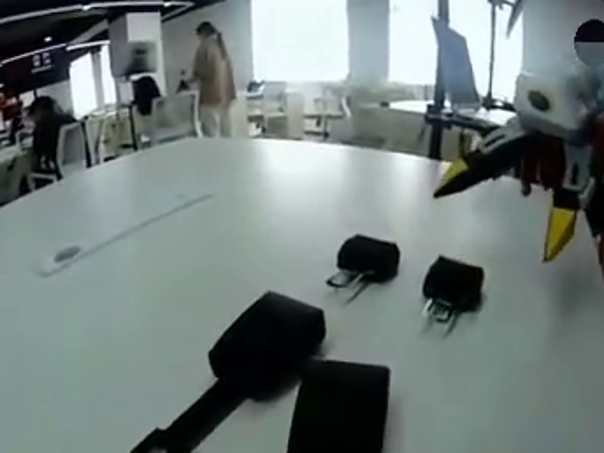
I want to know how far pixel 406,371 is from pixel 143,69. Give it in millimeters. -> about 5165 millimetres
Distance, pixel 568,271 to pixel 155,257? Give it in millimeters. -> about 479 millimetres
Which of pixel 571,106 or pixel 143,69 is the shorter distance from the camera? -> pixel 571,106
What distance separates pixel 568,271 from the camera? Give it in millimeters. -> about 353 millimetres
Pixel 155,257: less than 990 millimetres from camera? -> yes
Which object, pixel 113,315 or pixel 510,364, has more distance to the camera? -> pixel 113,315
